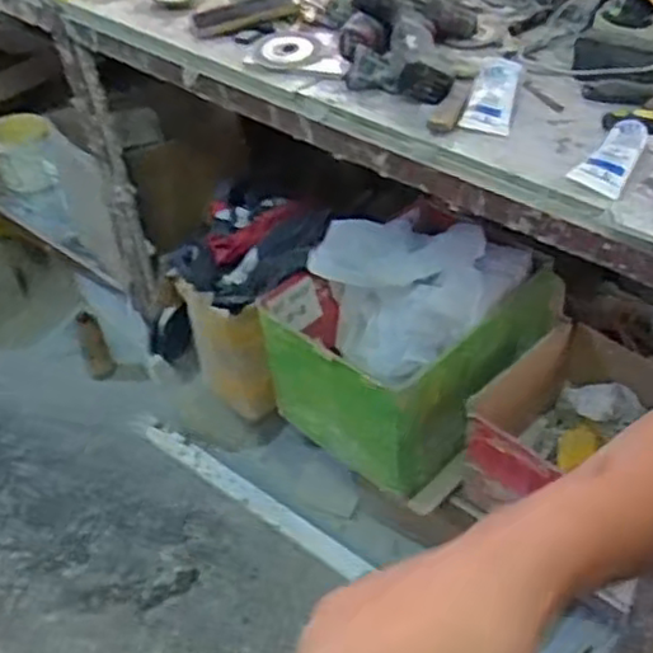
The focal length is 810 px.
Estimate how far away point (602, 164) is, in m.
0.915
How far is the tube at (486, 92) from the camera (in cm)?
106.3
